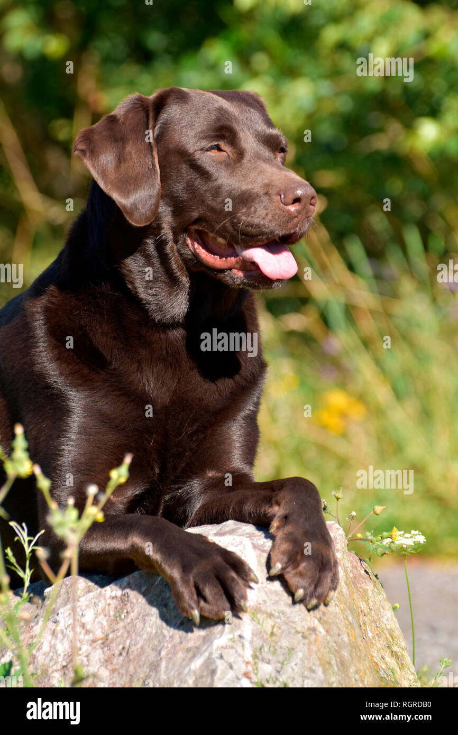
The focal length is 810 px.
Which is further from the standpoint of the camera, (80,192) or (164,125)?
(80,192)

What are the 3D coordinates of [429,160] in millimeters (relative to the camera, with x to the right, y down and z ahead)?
(1671, -1728, 6770)

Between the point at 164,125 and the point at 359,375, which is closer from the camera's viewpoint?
the point at 164,125

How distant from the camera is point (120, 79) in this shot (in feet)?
23.8

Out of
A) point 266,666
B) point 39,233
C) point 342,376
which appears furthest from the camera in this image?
point 39,233

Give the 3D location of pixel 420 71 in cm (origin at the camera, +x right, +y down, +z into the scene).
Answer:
(149, -231, 631)

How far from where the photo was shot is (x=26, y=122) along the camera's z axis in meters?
9.94

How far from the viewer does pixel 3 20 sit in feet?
25.1

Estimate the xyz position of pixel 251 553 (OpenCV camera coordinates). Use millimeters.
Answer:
(63, 524, 2281)

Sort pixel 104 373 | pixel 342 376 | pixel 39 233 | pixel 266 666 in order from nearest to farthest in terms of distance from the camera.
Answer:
pixel 266 666, pixel 104 373, pixel 342 376, pixel 39 233

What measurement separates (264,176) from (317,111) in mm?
3916

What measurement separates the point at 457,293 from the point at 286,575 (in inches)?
170

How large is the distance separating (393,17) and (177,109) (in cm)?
327

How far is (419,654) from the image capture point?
3.85 meters

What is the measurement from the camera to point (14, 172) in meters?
8.75

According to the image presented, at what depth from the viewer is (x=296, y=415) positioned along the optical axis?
592cm

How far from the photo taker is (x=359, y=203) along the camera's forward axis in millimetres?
7777

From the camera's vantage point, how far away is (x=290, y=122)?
6449 millimetres

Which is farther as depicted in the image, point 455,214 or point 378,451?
point 455,214

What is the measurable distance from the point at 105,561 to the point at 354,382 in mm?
3946

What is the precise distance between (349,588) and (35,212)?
23.2 feet

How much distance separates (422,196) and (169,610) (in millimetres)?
6126

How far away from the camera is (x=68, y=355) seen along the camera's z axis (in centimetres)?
288
